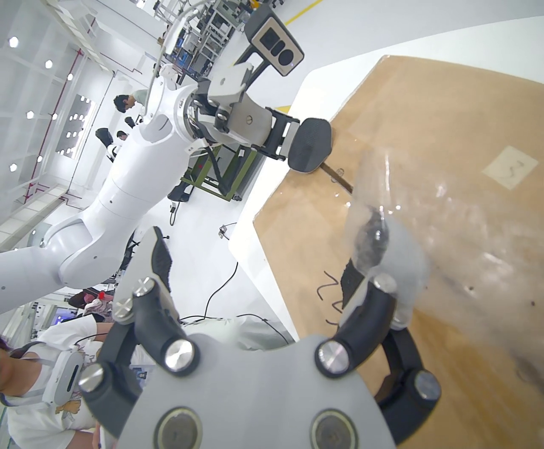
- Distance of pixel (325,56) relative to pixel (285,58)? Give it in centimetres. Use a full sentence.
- The Euclidean distance from pixel (285,58) to pixel (325,56) measures 194.0 cm.
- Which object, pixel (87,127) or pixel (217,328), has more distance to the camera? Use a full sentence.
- Depth comparison of pixel (87,127) and pixel (217,328): the farther is pixel (87,127).
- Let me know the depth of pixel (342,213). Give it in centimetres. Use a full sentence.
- The picture puts pixel (342,213) at a depth of 17.4 cm.
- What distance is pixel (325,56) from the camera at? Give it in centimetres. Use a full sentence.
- Pixel (325,56) is at a depth of 166.0 cm.
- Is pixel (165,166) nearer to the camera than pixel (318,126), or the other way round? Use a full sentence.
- Measured from the camera, the closer of pixel (318,126) and pixel (165,166) is pixel (318,126).
